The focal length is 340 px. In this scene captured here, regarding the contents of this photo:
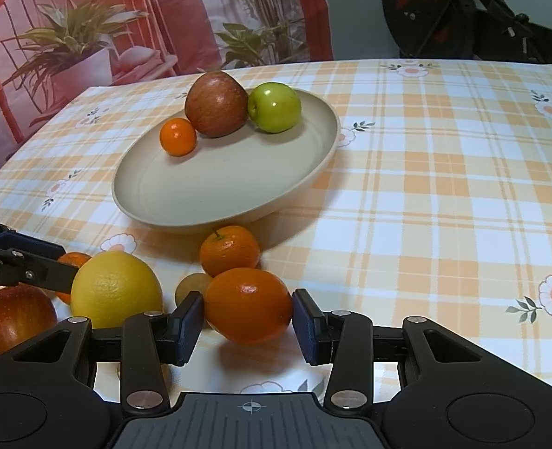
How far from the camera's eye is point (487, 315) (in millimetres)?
158

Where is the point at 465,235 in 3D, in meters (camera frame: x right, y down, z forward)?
(0.120, 0.007, 0.197)

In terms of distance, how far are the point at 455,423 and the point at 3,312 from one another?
22.6 cm

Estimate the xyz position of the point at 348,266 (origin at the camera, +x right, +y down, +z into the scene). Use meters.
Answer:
(0.043, 0.025, 0.203)

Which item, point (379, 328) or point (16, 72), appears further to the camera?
point (16, 72)

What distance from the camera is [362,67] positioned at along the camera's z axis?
39.2 centimetres

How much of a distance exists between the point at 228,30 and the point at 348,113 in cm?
63.2

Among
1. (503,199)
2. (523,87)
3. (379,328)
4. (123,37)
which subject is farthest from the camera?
(123,37)

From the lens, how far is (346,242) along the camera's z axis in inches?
8.47

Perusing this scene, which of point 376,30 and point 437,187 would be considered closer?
point 437,187

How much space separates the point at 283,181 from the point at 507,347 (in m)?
0.19

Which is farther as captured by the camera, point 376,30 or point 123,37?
point 376,30

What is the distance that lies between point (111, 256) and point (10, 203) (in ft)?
1.05

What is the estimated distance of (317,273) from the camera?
20.5cm

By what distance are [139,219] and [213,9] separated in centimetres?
72.9

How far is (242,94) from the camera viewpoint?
296 millimetres

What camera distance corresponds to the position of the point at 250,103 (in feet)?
0.96

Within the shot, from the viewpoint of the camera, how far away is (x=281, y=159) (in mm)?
280

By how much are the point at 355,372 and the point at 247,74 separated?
450 millimetres

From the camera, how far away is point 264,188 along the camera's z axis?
26.0 cm

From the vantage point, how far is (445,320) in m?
0.16

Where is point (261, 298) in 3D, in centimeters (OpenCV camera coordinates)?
(-0.5, 2.8, 13.1)

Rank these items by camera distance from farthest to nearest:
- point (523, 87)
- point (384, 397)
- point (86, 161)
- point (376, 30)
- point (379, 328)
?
point (376, 30)
point (86, 161)
point (523, 87)
point (384, 397)
point (379, 328)
